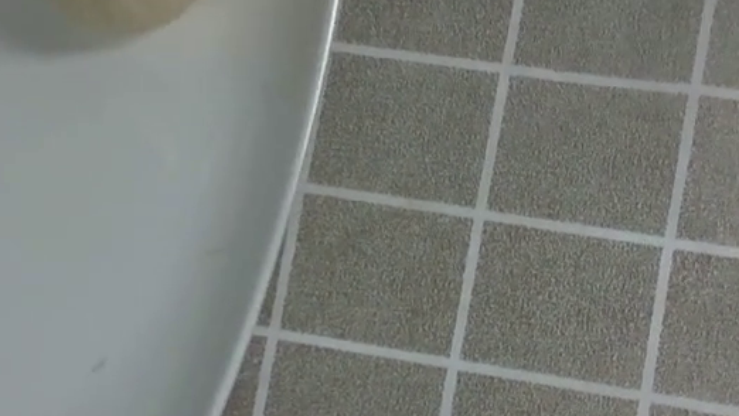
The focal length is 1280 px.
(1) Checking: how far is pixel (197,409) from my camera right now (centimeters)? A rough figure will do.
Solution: 33cm
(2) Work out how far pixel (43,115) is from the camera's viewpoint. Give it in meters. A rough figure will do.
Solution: 0.36m
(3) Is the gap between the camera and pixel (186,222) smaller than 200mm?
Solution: no
